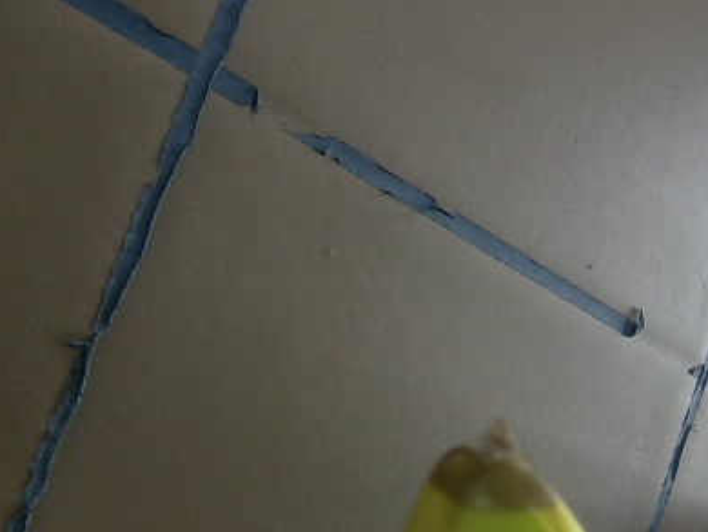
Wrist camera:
Which of the point at x=305, y=182 and the point at x=658, y=218 is at the greater distance from the camera?
[A] the point at x=658, y=218 [B] the point at x=305, y=182
[A]
What's the camera depth reading for the point at x=249, y=204?
[A] 16 centimeters [B] 35 centimeters
[B]
Find the distance between the point at x=400, y=338 and the camera.
[A] 70 centimeters [B] 40 centimeters [C] 22 centimeters
[B]
Check whether the distance from the camera to the point at x=471, y=371 exceeds 90 centimeters.
[A] No [B] Yes
[A]
Seen from the camera, which is farther off, the point at x=676, y=304 or the point at x=565, y=191?
[A] the point at x=676, y=304 [B] the point at x=565, y=191
[A]
